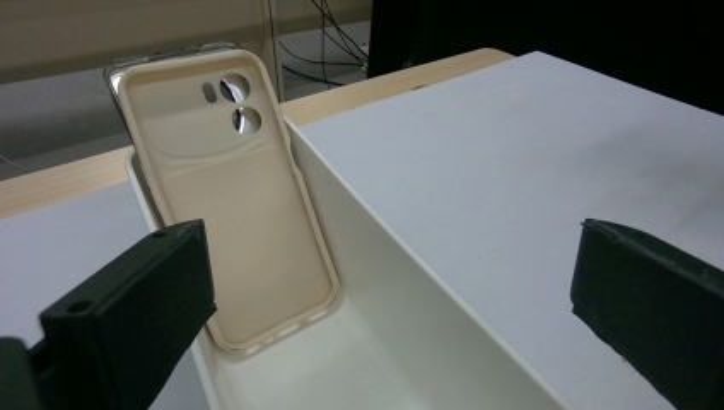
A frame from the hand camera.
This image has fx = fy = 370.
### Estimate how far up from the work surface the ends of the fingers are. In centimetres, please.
The drop is 13.8 centimetres.

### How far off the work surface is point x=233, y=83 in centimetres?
Its height is 12.1 centimetres.

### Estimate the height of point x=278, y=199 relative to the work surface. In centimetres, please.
It's 6.3 centimetres up.

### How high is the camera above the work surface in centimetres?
It's 22.0 centimetres up.

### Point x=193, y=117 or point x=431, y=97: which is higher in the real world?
Point x=193, y=117 is higher.

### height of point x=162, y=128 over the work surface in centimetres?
Its height is 10.8 centimetres.

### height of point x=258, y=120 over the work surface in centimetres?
It's 10.0 centimetres up.

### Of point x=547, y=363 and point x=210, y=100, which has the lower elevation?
It's point x=547, y=363.

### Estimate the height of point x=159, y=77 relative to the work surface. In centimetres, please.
It's 13.0 centimetres up.

